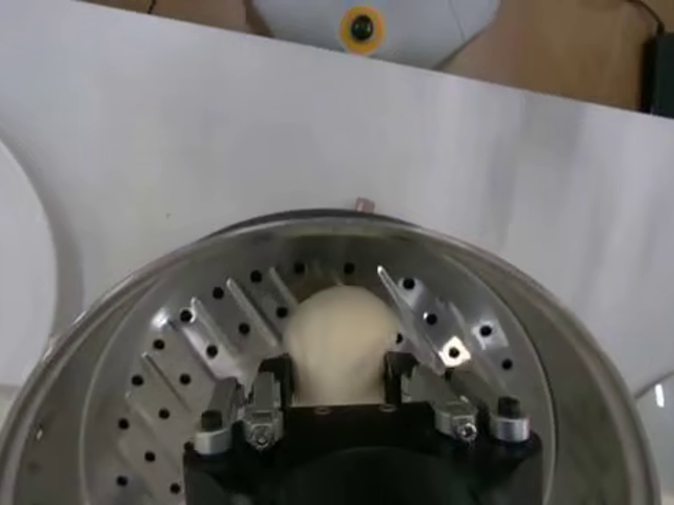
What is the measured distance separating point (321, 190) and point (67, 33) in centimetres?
24.1

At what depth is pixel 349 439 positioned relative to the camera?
143 mm

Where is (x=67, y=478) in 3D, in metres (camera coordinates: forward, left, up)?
(0.227, 0.142, -0.119)

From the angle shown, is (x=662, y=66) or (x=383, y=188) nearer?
(x=383, y=188)

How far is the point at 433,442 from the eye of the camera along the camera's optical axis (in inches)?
5.64

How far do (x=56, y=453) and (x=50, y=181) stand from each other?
9.62 inches

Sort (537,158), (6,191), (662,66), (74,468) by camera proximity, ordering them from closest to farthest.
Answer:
(74,468) < (6,191) < (537,158) < (662,66)

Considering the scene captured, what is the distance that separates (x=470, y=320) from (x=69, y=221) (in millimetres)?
332

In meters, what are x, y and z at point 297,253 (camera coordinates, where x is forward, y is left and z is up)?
(0.266, 0.024, 0.000)

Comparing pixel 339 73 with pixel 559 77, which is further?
pixel 559 77

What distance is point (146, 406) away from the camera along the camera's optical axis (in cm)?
25.9

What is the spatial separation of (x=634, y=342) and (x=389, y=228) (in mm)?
331

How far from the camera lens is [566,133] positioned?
0.407 metres

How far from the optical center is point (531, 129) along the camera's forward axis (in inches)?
15.80

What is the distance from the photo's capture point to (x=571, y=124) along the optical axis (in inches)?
16.00

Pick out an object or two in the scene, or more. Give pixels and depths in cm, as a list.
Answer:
- steamer (168, 364): 26.4 cm

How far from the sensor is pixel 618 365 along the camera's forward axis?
1.380ft

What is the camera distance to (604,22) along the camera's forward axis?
109.2 cm
